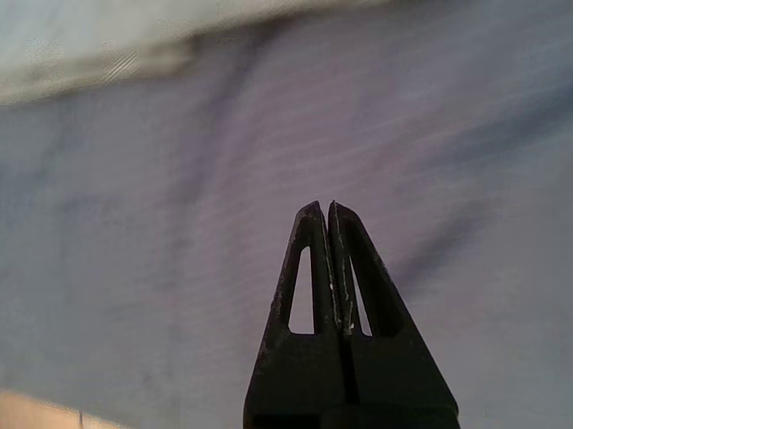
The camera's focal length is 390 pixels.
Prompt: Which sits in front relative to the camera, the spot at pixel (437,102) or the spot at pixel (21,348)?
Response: The spot at pixel (437,102)

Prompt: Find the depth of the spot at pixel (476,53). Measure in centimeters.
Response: Around 14 centimetres

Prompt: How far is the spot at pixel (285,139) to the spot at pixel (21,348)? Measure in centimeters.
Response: Around 22 centimetres

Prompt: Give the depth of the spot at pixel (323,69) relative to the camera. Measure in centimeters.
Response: Around 15 centimetres

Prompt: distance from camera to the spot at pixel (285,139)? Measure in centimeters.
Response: Around 16 centimetres

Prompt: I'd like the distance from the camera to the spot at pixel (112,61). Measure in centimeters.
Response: Around 16 centimetres

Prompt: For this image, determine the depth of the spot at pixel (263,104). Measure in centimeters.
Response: Around 16 centimetres

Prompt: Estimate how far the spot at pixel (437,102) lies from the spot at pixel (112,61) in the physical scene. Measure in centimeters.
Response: Around 14 centimetres

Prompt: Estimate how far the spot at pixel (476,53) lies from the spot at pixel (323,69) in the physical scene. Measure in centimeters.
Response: Around 6 centimetres

